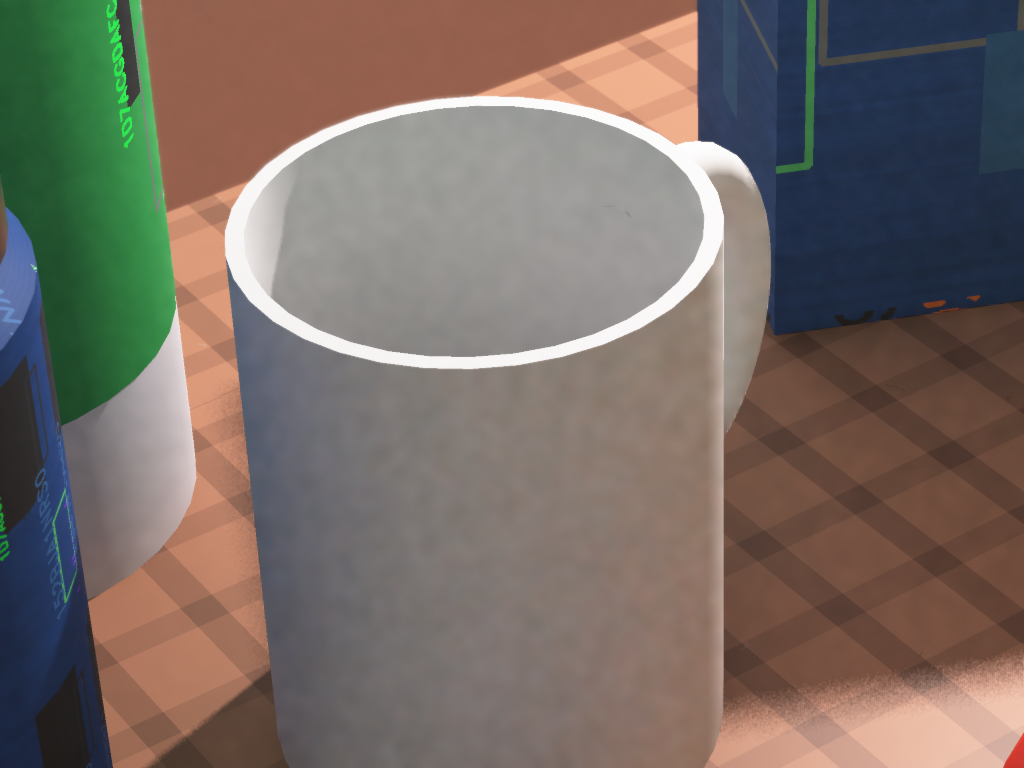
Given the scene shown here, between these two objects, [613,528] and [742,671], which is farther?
[742,671]

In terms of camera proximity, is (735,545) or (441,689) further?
(735,545)

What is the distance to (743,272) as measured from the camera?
1.848 feet

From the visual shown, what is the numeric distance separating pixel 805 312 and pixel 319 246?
0.145 m

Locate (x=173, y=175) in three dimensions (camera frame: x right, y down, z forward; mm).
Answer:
(-254, -156, 2380)

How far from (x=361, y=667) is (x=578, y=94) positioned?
9.76 inches

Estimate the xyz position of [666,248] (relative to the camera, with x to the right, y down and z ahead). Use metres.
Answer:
(0.026, -0.022, 0.524)

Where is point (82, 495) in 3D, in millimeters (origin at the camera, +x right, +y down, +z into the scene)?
(-77, 20, 572)

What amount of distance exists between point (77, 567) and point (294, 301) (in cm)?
6.9

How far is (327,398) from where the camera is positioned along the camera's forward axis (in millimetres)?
479

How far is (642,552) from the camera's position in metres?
0.498

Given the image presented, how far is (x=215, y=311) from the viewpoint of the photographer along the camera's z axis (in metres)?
0.660

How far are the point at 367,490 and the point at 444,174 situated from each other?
7.3 cm

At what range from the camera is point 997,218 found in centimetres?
63.8

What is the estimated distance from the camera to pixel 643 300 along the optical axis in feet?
1.759

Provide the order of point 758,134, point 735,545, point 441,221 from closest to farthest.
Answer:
point 441,221
point 735,545
point 758,134

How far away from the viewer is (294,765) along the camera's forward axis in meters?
0.542

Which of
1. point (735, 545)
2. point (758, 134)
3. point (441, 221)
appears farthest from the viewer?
point (758, 134)

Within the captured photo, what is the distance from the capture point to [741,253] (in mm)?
561

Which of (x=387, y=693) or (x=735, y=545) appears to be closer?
(x=387, y=693)

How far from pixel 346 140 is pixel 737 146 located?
150 millimetres

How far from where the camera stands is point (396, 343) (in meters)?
0.552

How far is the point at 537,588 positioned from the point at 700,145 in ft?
0.301
